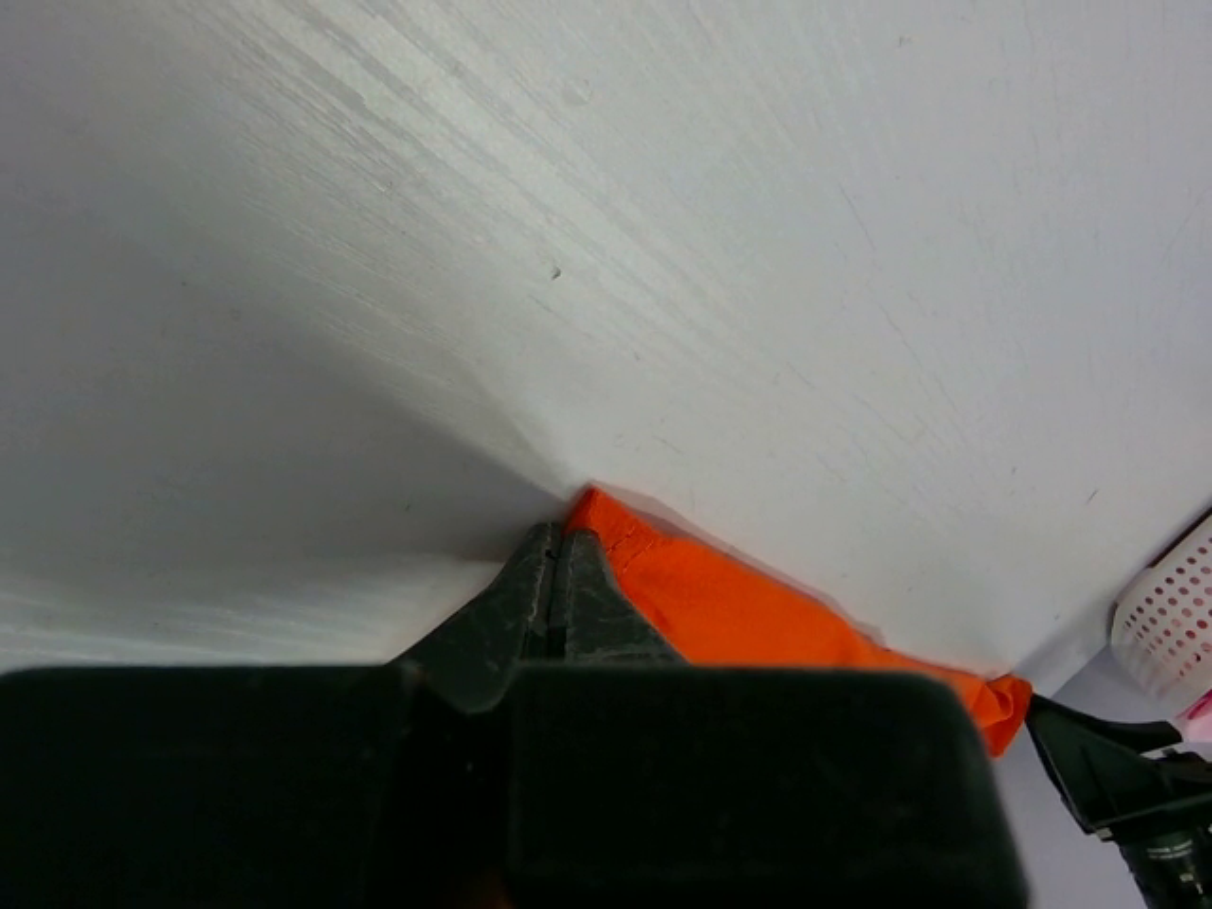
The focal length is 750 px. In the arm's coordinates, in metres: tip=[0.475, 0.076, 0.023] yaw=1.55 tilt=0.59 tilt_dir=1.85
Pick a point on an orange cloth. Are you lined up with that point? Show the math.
Orange cloth: pixel (712, 606)
Going straight down, the gripper lands at: (554, 532)
Offset right in the image ≈ 0.045 m
Offset up in the image ≈ -0.052 m
Image right, in the arm's axes = (cos(yaw), sin(yaw)) = (cos(1.55), sin(1.55)) = (0.021, 1.000)
Image up, in the arm's axes = (-sin(yaw), cos(yaw)) = (-1.000, 0.021)
Move = offset right · image right + offset up · image up = 0.045 · (0.021, 1.000) + (-0.052) · (-1.000, 0.021) = (0.053, 0.044) m
Goal = tip + move = (0.475, 0.076) + (0.053, 0.044) = (0.528, 0.120) m
Length of the move = √(0.053² + 0.044²) = 0.069 m
Lined up (within 0.02 m)? 0.069 ≥ 0.02, so no
